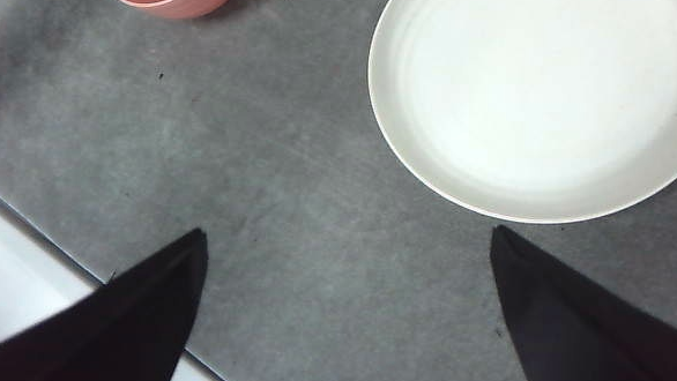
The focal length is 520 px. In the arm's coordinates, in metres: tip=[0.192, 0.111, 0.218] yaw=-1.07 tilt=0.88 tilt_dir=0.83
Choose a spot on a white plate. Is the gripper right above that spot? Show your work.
White plate: at (538, 64)
Spot straight below the gripper: (477, 316)
Gap right in the image ≈ 0.053 m
Gap up in the image ≈ 0.147 m
Image right, in the arm's axes = (cos(yaw), sin(yaw)) = (cos(-1.07), sin(-1.07)) = (0.480, -0.877)
Image up, in the arm's axes = (-sin(yaw), cos(yaw)) = (0.877, 0.480)
Move = gap right × image right + gap up × image up = 0.053 × (0.480, -0.877) + 0.147 × (0.877, 0.480) = (0.154, 0.024) m
Target = tip + move = (0.192, 0.111) + (0.154, 0.024) = (0.346, 0.135) m
Distance to move = √(0.154² + 0.024²) = 0.156 m
Lined up (within 0.02 m)? 0.156 ≥ 0.02, so no
